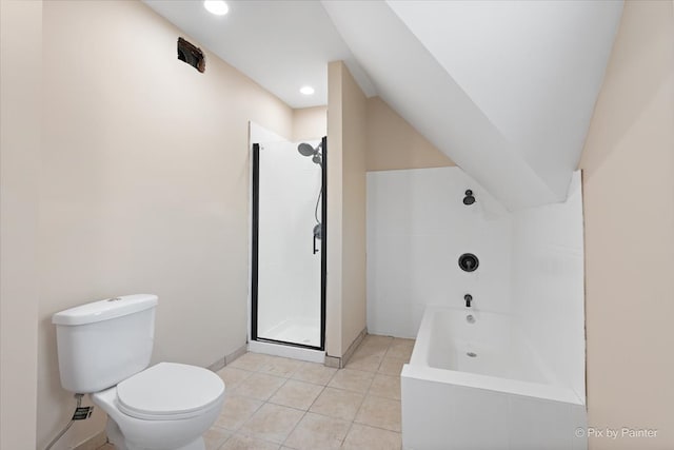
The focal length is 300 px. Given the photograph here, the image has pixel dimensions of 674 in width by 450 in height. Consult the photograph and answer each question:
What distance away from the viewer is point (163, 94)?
196 centimetres

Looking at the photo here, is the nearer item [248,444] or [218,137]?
[248,444]

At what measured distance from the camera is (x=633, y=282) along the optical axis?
0.91m

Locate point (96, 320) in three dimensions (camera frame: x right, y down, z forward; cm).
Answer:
(-110, 44, 139)

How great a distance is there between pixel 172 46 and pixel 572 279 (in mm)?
2660

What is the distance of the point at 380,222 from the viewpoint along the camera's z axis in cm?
315

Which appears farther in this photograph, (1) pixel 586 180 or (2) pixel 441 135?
(2) pixel 441 135

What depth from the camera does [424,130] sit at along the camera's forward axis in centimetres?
253

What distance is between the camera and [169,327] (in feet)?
6.57

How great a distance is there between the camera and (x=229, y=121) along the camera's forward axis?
253cm

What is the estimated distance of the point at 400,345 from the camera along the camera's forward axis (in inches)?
114

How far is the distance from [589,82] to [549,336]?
4.10 feet

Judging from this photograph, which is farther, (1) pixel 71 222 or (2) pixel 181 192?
(2) pixel 181 192

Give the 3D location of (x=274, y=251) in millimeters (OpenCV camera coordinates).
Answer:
(-627, 263, 3045)

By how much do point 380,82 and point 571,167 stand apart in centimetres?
155

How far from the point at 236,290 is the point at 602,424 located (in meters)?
2.40

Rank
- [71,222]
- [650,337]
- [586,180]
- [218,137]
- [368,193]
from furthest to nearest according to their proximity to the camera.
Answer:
[368,193] → [218,137] → [71,222] → [586,180] → [650,337]

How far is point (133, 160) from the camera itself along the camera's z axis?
177cm

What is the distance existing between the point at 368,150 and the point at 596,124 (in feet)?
7.35

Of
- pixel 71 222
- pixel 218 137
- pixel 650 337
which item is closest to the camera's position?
pixel 650 337

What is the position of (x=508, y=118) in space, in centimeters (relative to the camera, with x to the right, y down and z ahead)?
(65, -41, 116)

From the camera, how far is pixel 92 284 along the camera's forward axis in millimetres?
1555

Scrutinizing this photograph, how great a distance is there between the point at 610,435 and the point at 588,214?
0.77m
